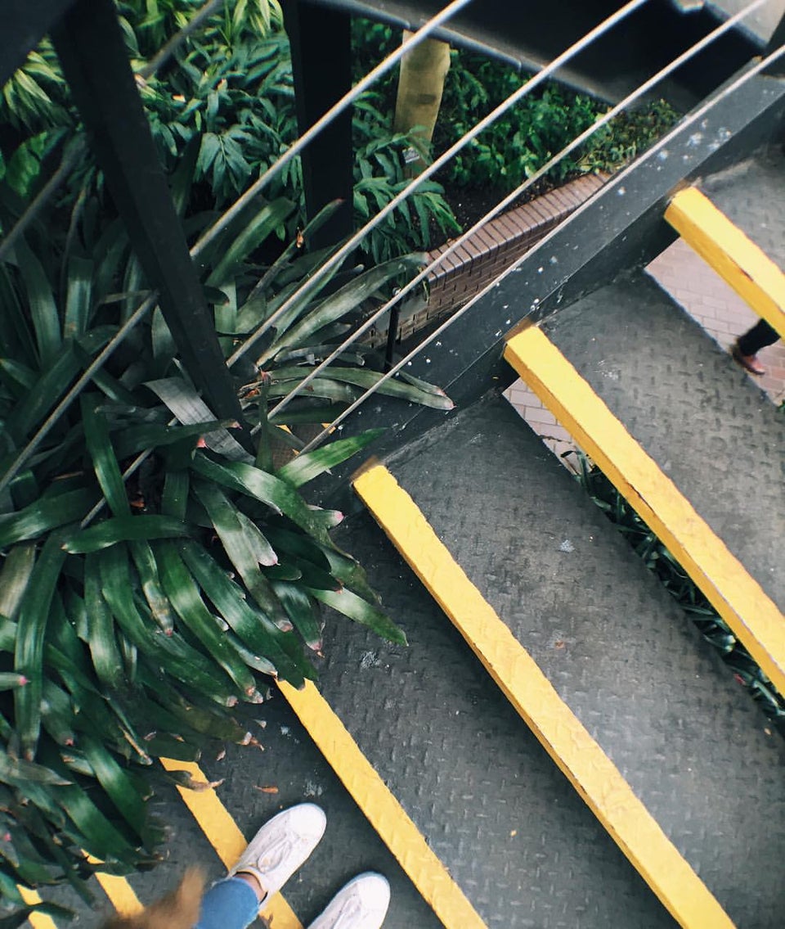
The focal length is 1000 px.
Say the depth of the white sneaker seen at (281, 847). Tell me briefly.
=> Around 2.16 metres.
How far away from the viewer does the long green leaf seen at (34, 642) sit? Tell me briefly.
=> 1.73 metres, roughly.
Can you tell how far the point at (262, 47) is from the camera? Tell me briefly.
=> That's 3.02 metres.
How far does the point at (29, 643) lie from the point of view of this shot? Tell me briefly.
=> About 1.73 metres.
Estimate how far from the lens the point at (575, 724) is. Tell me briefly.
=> Around 1.96 metres.
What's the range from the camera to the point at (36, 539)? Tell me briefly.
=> I'd estimate 1.84 metres.
